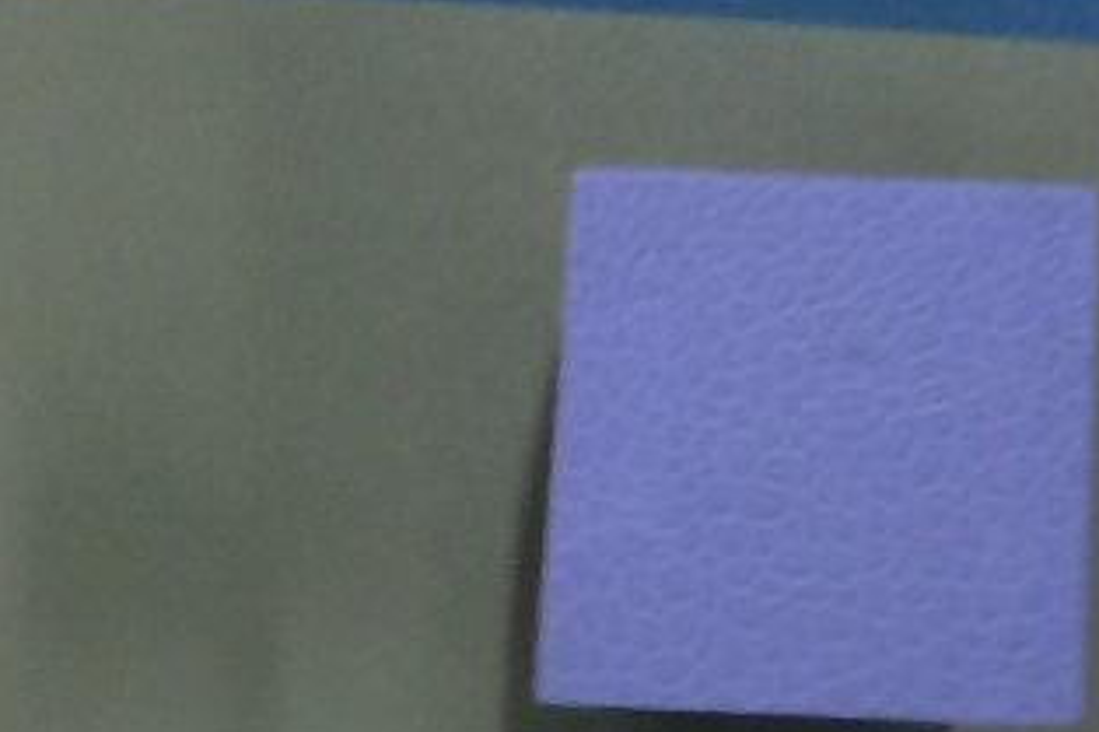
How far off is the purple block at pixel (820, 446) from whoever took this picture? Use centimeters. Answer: 18.3cm.
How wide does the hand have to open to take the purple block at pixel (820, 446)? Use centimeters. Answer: 6.1cm.
